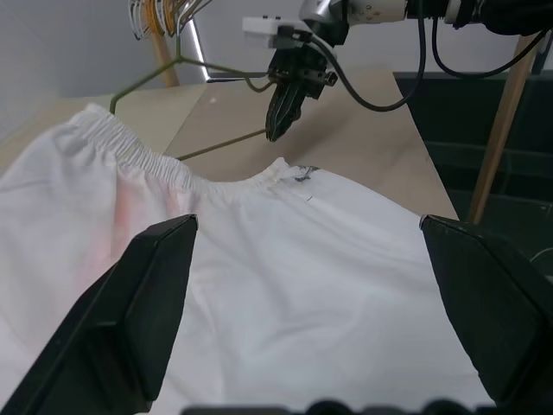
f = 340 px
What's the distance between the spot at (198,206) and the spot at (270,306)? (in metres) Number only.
0.147
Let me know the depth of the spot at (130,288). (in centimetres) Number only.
6.4
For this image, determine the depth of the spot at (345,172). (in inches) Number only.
16.5
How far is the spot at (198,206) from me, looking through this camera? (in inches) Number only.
14.4
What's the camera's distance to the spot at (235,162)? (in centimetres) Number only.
47.1
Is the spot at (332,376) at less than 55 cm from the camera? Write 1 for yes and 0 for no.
1
